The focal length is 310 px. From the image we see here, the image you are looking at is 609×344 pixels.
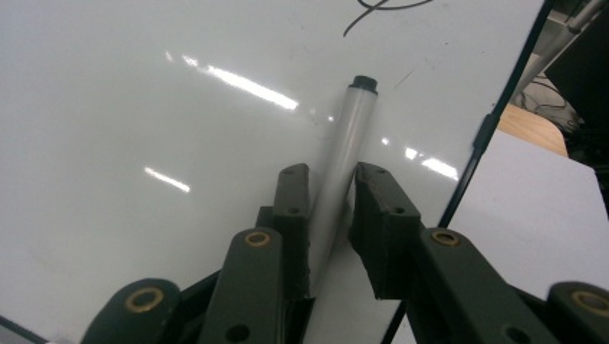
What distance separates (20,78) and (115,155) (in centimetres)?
4.9

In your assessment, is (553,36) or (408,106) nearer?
(408,106)

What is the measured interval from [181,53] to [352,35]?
0.206ft

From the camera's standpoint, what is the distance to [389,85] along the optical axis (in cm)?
10.8

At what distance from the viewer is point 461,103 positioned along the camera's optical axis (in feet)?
0.347

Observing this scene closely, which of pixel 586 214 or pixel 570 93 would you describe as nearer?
pixel 586 214

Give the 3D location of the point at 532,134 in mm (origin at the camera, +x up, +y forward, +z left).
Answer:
(43, 356, -262)

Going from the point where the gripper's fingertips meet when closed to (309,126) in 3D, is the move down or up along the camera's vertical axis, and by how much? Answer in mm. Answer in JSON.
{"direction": "up", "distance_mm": 22}

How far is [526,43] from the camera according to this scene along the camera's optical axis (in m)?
0.104

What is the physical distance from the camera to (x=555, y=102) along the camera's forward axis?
139.5 centimetres

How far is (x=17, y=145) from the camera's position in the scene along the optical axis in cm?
12.1

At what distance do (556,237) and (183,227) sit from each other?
29.1cm

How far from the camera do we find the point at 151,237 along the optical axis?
0.117 metres

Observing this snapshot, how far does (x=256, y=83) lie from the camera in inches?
4.43

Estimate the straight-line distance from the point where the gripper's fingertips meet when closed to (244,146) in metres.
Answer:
0.034

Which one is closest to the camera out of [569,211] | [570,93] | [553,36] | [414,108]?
[414,108]

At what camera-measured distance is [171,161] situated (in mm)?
116

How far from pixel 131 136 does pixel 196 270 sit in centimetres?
5.6

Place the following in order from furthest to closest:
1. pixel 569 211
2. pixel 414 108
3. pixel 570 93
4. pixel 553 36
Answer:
pixel 553 36
pixel 570 93
pixel 569 211
pixel 414 108

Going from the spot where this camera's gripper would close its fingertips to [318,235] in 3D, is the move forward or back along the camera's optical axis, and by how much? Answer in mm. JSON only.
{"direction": "back", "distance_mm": 25}

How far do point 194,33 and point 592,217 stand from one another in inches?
13.92

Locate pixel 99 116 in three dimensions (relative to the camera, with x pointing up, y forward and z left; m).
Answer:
(0.021, 0.118, 0.078)

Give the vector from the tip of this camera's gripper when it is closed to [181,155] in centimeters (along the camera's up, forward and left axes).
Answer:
(1.3, 0.3, 5.4)

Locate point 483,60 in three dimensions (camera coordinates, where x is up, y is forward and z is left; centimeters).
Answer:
(3.8, 10.5, -6.1)

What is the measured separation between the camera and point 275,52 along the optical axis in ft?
0.367

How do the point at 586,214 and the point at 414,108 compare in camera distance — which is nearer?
the point at 414,108
